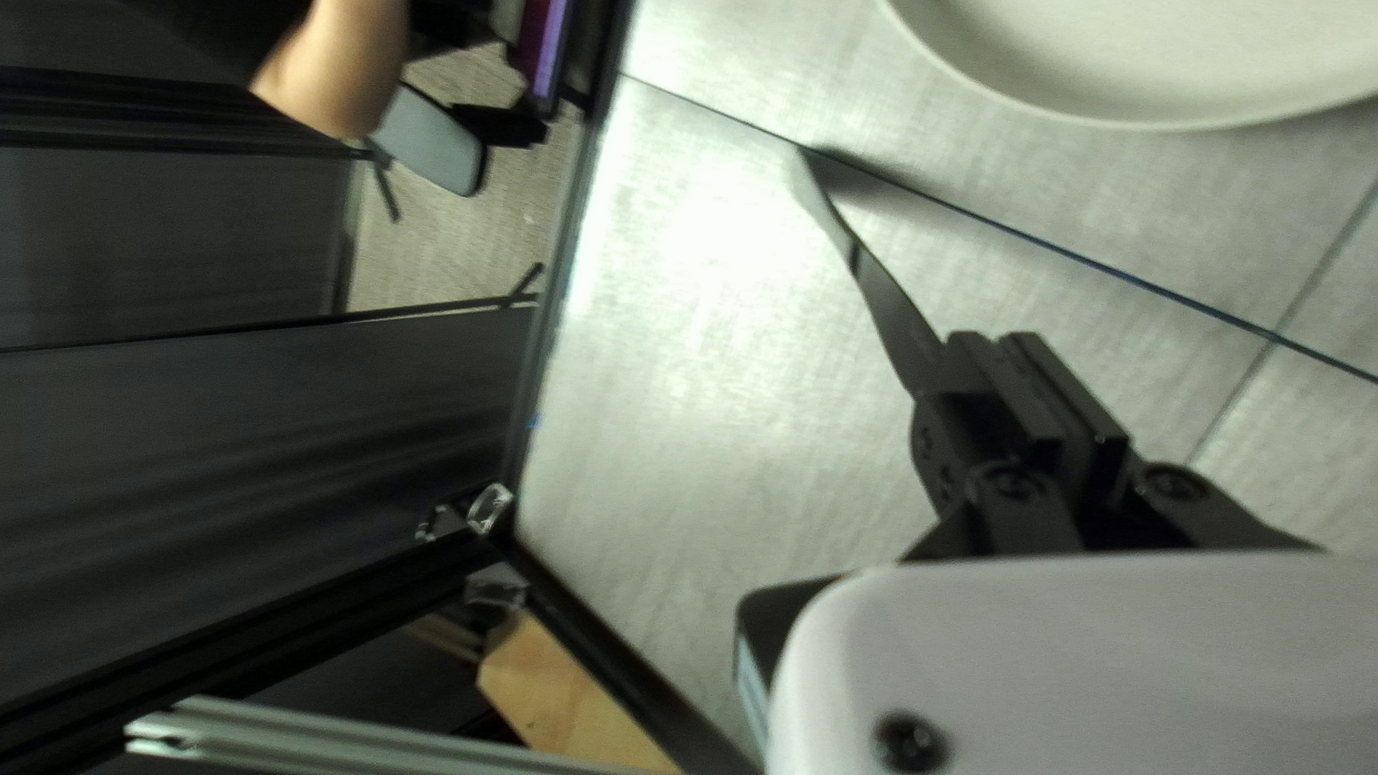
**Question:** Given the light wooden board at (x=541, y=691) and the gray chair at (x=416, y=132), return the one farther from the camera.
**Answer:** gray chair

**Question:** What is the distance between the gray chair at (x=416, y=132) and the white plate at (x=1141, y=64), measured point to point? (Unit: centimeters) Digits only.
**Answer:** 77.3

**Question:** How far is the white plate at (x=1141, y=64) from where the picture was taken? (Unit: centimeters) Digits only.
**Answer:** 24.9

